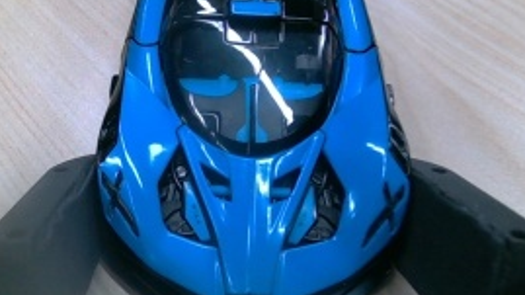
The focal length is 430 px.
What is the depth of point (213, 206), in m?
0.08
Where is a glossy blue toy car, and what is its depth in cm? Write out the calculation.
Location: (254, 149)
Edge pixels: (102, 126), (401, 126)
Size in the image = 401 - 102 = 299 px
Actual size ≈ 5.9 cm
Depth = focal length × actual size / size in the image = 430 × 5.9 / 299 = 8.5 cm
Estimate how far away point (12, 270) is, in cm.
6.1
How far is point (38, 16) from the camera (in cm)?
14.5
